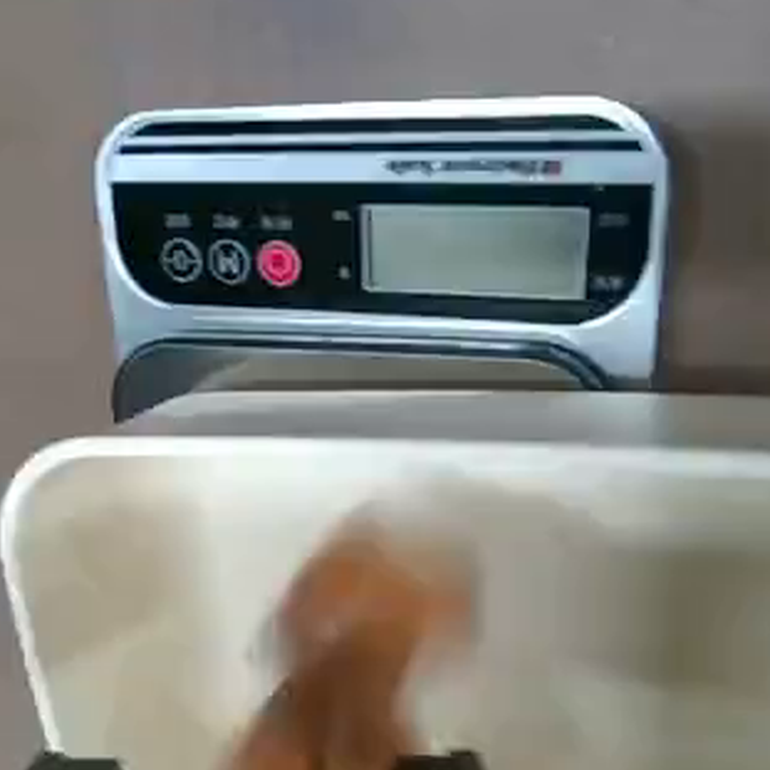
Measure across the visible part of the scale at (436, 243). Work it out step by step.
True span ≈ 14.9 cm
Edge pixels: (104, 266), (665, 234)
Span in pixels = sqrt((665 - 104)^2 + (266 - 234)^2) = 562 px
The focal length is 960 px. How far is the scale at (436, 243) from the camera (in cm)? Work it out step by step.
Distance = focal length * true span / span in pixels = 960 * 14.9 / 562 = 25.5 cm
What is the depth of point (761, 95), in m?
0.213
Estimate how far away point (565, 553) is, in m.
0.225
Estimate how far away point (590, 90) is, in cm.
22.4
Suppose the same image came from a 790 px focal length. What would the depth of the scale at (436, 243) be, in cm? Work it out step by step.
Distance = focal length * true span / span in pixels = 790 * 14.9 / 562 = 20.9 cm
